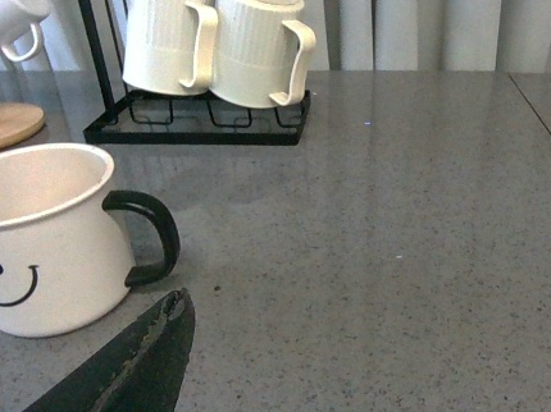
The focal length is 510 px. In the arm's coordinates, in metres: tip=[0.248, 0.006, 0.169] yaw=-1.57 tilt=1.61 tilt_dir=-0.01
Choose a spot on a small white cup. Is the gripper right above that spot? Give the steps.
Small white cup: pixel (172, 15)
Going straight down, the gripper lands: below the picture
Gap right in the picture ≈ -0.148 m
Gap up in the picture ≈ 0.356 m
Picture right, in the arm's axes = (cos(yaw), sin(yaw)) = (cos(-1.57), sin(-1.57)) = (0.001, -1.000)
Picture up, in the arm's axes = (-sin(yaw), cos(yaw)) = (1.000, 0.001)
Move = gap right * picture right + gap up * picture up = -0.148 * (0.001, -1.000) + 0.356 * (1.000, 0.001) = (0.356, 0.148) m
Goal = tip + move = (0.248, 0.006) + (0.356, 0.148) = (0.604, 0.154) m
Length of the move = sqrt(0.356^2 + 0.148^2) = 0.386 m
Lined up (within 0.02 m)? 0.386 >= 0.02, so no
